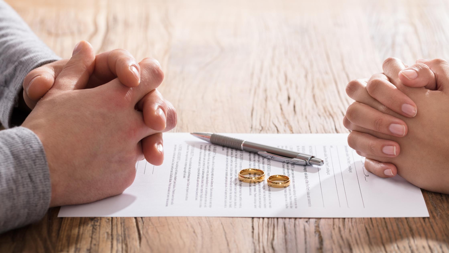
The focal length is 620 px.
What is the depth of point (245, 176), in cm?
52.0
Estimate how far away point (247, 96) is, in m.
0.66
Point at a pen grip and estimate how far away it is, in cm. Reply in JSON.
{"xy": [227, 141], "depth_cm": 56.3}
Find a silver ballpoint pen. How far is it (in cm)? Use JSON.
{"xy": [260, 149], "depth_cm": 55.0}
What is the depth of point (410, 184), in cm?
50.9
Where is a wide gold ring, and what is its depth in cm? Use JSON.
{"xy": [251, 178], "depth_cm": 51.1}
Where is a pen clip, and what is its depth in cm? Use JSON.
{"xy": [282, 158], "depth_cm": 53.9}
